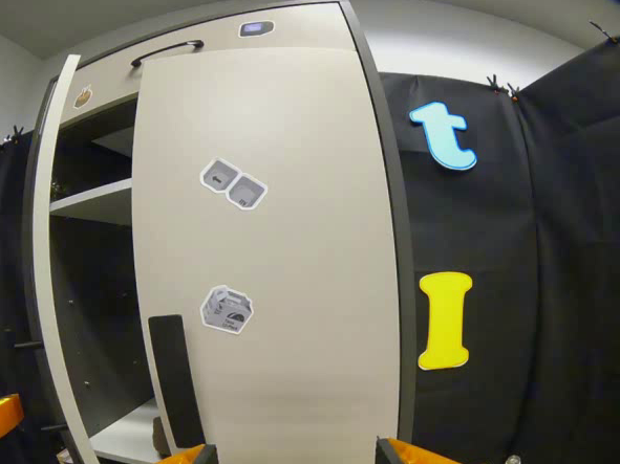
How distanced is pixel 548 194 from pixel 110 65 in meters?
1.218

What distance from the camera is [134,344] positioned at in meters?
0.600

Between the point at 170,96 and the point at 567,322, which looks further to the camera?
the point at 567,322

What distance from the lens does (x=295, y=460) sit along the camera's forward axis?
29.8 cm

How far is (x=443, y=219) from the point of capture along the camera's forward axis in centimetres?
98.4

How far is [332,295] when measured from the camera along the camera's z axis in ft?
1.070

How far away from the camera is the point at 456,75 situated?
1122 mm

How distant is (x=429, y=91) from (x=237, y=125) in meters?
1.003

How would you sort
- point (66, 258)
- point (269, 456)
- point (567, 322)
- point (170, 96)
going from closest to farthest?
point (269, 456)
point (170, 96)
point (66, 258)
point (567, 322)

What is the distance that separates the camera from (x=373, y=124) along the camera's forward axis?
0.355 metres

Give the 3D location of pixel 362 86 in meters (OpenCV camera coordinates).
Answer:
(0.063, -0.200, 0.365)

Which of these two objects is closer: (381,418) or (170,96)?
(381,418)

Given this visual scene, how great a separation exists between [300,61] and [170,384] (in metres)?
0.449

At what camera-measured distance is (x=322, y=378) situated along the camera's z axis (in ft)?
1.024

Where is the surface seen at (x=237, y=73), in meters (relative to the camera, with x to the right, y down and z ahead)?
(-0.082, -0.227, 0.368)

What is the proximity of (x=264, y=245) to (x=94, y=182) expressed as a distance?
0.432 meters

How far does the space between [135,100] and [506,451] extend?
1.563 m

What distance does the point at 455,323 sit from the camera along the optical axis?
36.53 inches

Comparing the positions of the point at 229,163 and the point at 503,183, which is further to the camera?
the point at 503,183

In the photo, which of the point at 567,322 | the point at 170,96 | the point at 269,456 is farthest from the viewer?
the point at 567,322

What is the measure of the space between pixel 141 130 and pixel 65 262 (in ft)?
0.956

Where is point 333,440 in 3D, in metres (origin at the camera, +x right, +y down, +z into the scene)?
(0.030, 0.256, 0.302)

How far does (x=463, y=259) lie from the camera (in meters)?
0.962
